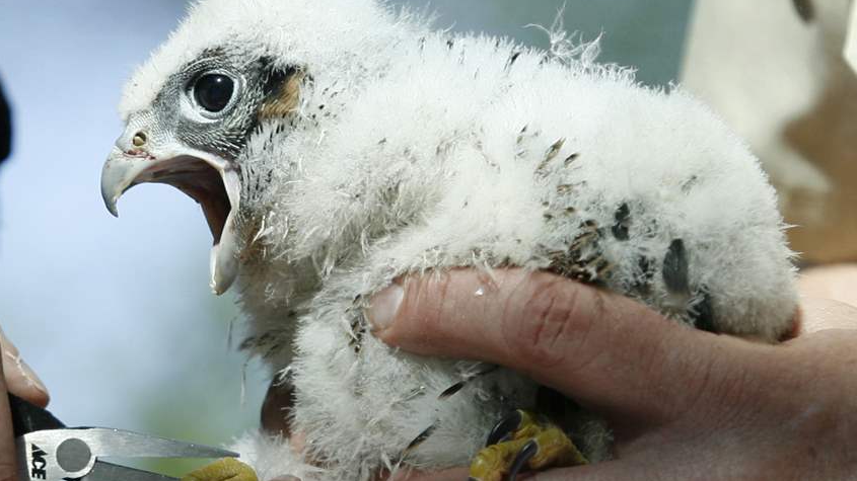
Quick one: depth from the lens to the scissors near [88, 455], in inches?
16.3 inches.

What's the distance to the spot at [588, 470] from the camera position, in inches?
15.7 inches.

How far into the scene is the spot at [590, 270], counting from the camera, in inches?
15.6 inches.

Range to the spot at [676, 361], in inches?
15.5 inches.

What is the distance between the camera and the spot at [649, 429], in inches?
15.8 inches.

